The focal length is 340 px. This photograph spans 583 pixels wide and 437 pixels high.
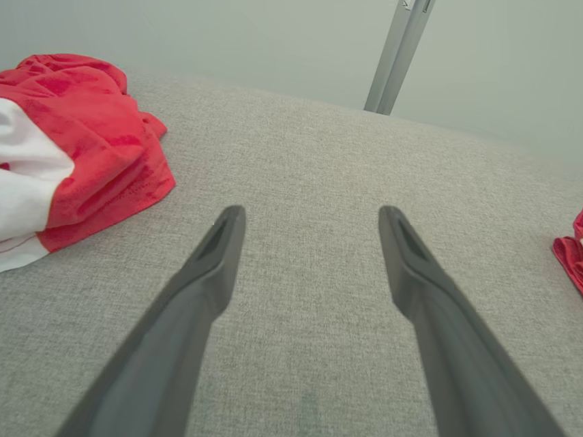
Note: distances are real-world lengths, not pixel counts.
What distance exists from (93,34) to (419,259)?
2.727ft

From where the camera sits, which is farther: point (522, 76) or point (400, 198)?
point (522, 76)

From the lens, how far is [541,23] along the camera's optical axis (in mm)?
626

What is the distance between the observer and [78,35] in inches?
26.37

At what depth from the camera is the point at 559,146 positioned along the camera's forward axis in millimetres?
798

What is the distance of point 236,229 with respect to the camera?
95mm

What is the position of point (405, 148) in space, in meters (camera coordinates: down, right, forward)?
(-0.076, 0.123, 0.351)

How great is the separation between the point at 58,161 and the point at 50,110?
0.097 ft

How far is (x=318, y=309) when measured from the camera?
19.1cm

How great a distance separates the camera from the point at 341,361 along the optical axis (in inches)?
6.87

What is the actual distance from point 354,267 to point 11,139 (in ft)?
0.67

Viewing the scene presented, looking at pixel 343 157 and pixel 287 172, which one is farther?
pixel 343 157

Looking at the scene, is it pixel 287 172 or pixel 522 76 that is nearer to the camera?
pixel 287 172

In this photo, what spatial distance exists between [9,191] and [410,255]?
0.586 ft

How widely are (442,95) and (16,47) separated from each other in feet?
3.11

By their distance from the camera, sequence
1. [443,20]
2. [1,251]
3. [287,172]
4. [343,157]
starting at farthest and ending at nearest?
[443,20] → [343,157] → [287,172] → [1,251]

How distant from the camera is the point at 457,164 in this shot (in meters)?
0.34

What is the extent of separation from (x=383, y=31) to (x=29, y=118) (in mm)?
658

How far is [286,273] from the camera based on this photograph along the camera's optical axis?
8.04 inches

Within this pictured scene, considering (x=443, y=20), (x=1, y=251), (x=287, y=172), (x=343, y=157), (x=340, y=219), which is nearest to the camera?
(x=1, y=251)

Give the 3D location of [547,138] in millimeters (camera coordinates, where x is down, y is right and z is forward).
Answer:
(-200, 641, 787)

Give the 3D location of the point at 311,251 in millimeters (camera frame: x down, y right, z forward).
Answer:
(21, 14, 219)

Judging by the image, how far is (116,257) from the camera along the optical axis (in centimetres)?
19.2
